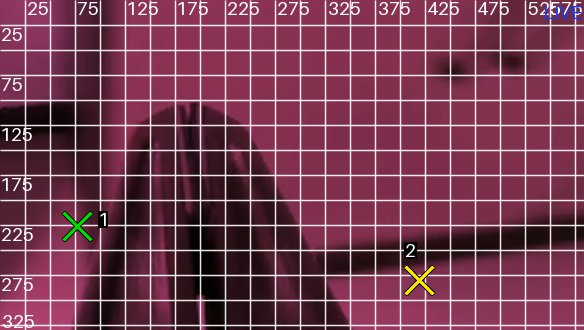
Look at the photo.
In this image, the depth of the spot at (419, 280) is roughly 118.5 centimetres.
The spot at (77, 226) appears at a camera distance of 103.8 centimetres.
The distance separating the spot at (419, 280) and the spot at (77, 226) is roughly 54.5 centimetres.
